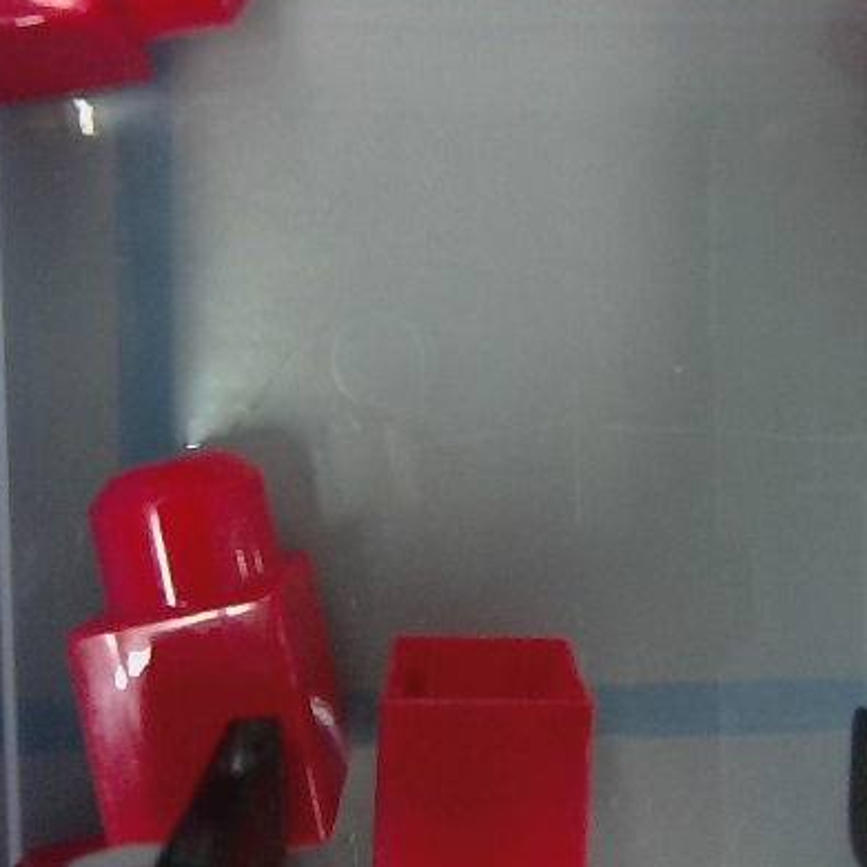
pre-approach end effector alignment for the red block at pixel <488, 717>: 0.5 inches left, 0.4 inches up
